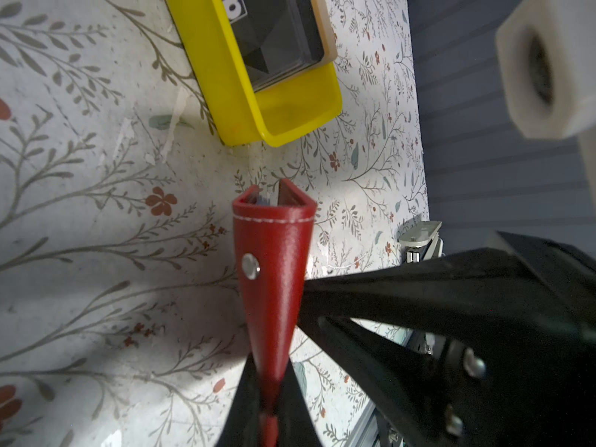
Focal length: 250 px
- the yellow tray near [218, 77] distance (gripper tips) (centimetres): 12.5
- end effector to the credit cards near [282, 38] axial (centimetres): 9.3
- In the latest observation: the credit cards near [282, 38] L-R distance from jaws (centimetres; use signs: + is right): 1.0
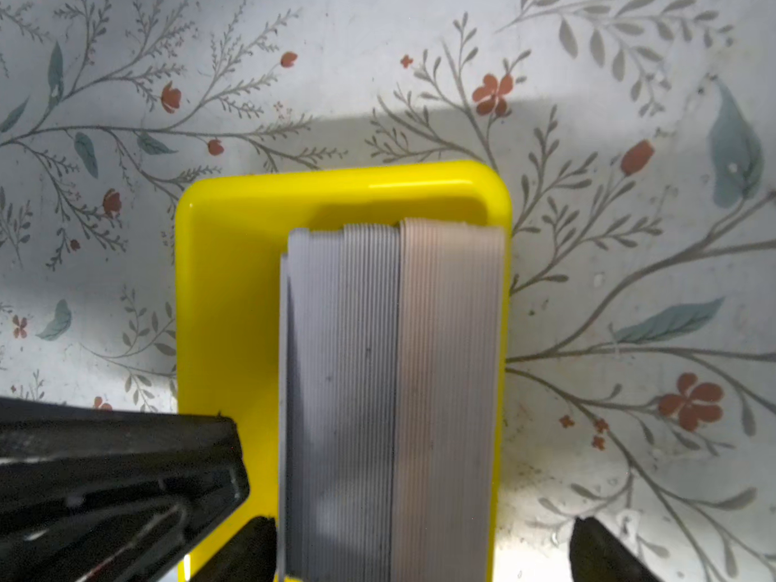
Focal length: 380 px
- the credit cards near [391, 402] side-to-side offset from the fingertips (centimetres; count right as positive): -0.7
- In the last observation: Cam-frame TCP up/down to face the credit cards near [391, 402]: up
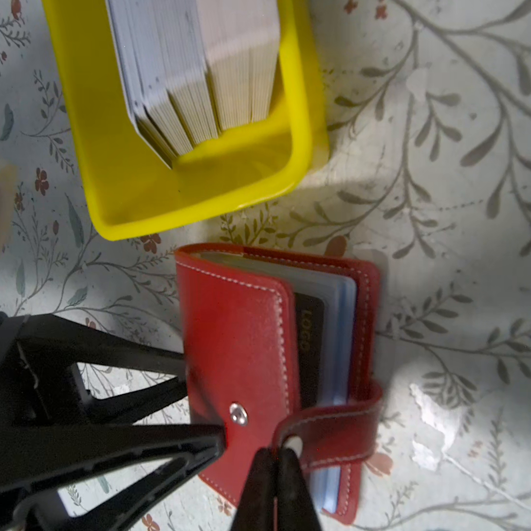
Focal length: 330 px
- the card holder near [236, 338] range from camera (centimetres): 11.0
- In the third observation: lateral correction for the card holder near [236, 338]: left
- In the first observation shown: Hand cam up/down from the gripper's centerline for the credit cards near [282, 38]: up
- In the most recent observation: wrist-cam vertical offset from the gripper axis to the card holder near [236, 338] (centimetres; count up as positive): 2.1
